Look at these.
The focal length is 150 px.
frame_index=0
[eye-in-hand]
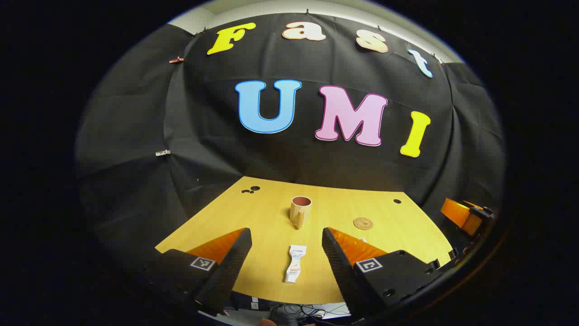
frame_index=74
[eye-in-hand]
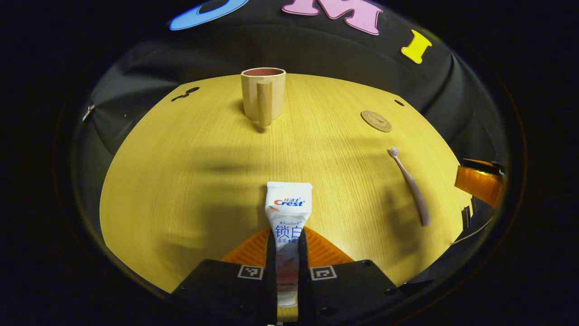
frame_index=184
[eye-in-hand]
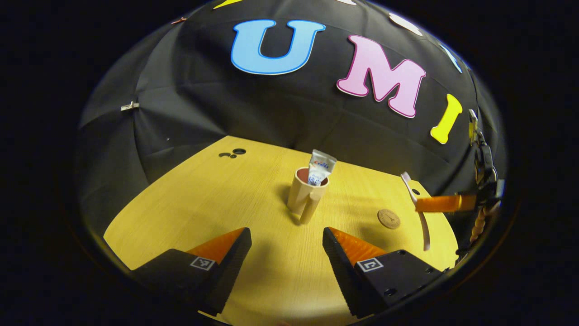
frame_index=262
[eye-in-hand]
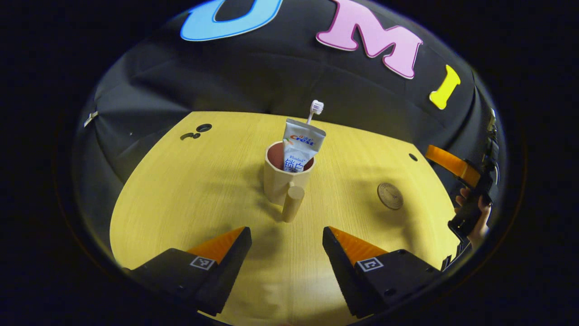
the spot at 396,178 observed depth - 35.7 centimetres
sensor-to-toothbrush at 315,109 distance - 19.1 centimetres
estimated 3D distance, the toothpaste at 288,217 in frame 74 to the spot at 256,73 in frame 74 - 27.2 centimetres
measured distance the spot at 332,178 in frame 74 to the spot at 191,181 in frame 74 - 19.0 centimetres
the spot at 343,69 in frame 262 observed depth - 29.5 centimetres
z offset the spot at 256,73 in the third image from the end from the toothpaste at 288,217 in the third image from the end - 8.6 centimetres
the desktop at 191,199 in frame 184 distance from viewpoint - 26.9 centimetres
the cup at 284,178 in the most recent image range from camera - 19.3 centimetres
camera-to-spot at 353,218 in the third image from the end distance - 15.4 centimetres
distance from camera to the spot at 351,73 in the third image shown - 34.6 centimetres
